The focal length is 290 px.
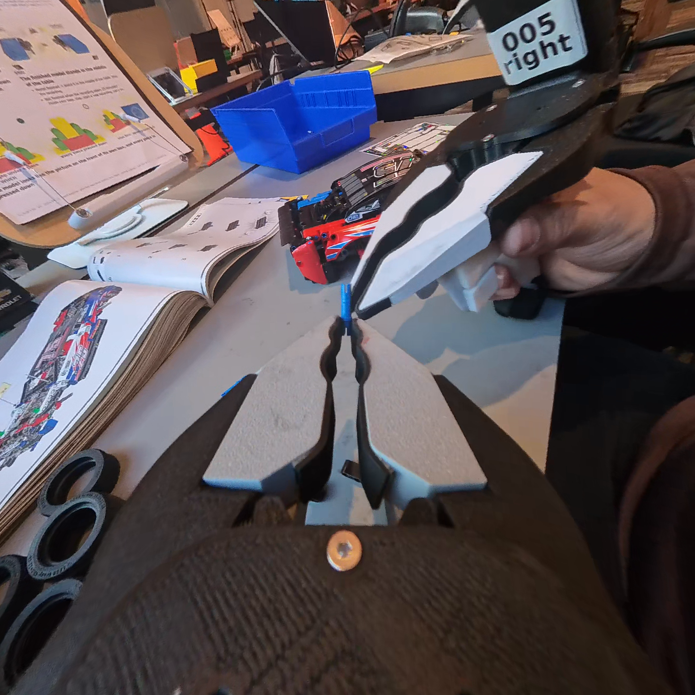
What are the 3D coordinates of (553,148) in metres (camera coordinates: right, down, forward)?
(0.085, -0.082, 0.120)

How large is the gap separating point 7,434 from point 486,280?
0.372 metres

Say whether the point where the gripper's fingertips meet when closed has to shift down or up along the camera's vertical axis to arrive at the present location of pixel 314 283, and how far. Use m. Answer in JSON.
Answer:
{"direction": "up", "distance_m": 0.052}

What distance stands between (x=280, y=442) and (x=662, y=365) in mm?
362

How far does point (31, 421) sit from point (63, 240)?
0.273m

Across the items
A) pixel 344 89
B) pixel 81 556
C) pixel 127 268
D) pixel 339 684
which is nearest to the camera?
pixel 339 684

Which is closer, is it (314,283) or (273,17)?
(314,283)

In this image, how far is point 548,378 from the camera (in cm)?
18.7

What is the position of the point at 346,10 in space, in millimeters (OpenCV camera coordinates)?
(-9, -3302, 2856)

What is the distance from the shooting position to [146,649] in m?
0.040

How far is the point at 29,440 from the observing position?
221 millimetres

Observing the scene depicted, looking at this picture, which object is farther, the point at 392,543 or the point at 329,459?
the point at 329,459

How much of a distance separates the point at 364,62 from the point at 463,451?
100.5 centimetres

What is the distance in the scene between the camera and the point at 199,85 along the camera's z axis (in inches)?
65.22

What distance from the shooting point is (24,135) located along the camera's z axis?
36.8 cm

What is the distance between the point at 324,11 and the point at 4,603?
137.4 cm

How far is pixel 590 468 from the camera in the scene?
221mm

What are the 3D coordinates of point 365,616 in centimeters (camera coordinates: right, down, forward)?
(0.3, 4.0, 4.3)

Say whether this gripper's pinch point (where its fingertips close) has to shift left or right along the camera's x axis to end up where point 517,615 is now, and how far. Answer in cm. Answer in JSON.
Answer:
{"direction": "right", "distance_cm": 2.5}

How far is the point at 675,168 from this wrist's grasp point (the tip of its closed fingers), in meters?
0.216

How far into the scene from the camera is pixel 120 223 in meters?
0.532

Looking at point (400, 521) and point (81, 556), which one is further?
point (81, 556)

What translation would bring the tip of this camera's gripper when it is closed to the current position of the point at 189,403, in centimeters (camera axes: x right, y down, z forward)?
(-12.6, 6.0, 8.1)

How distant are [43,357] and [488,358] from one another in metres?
0.400

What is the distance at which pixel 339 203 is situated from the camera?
29.5 cm

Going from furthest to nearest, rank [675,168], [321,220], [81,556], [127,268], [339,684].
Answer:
[127,268]
[321,220]
[675,168]
[81,556]
[339,684]

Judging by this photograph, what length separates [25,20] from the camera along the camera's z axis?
391 millimetres
